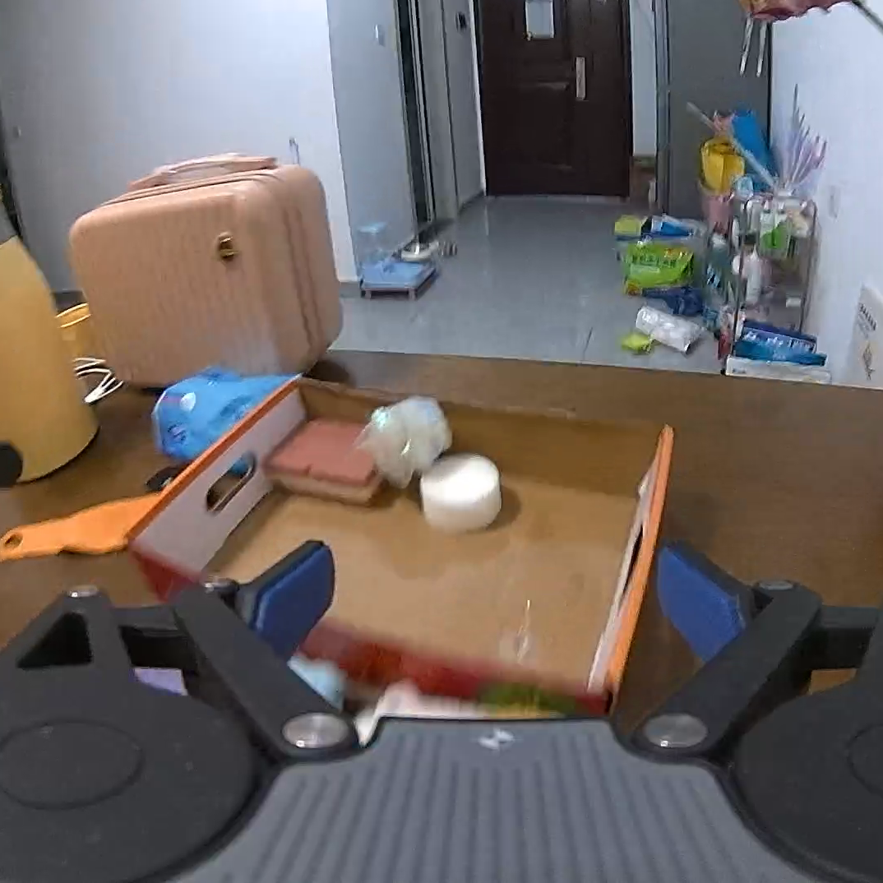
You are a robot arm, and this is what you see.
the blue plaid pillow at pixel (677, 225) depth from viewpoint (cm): Not visible
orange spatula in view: 1
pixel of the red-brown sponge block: (323, 464)
